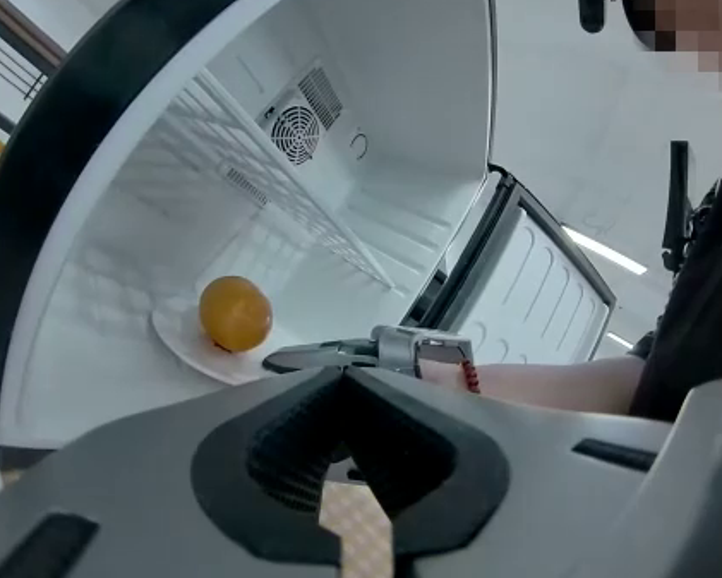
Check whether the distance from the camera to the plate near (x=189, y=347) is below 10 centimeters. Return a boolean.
false

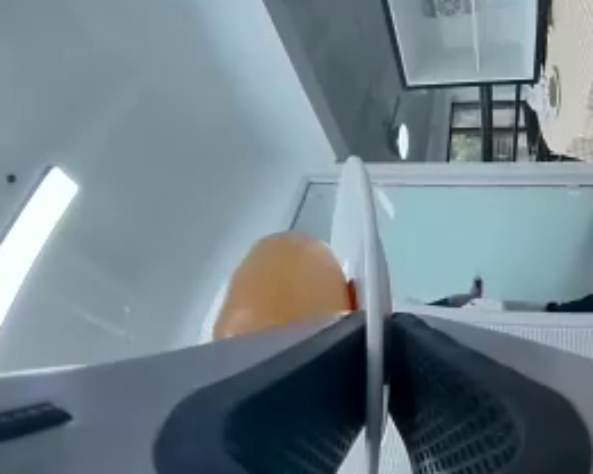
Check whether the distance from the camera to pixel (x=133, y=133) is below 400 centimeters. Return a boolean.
true

